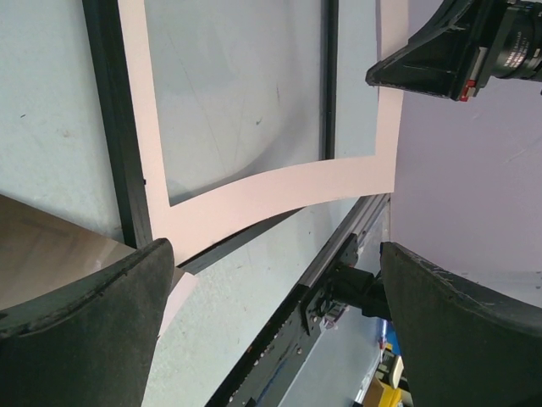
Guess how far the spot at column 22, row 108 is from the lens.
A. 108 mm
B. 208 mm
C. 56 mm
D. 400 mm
B. 208 mm
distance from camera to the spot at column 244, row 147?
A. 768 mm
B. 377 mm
B. 377 mm
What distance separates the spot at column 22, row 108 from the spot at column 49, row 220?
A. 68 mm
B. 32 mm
A. 68 mm
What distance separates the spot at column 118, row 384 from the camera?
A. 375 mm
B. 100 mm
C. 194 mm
B. 100 mm
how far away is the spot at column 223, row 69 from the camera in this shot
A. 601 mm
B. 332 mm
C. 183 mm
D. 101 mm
B. 332 mm
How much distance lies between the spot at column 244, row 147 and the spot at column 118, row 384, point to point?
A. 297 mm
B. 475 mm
A. 297 mm
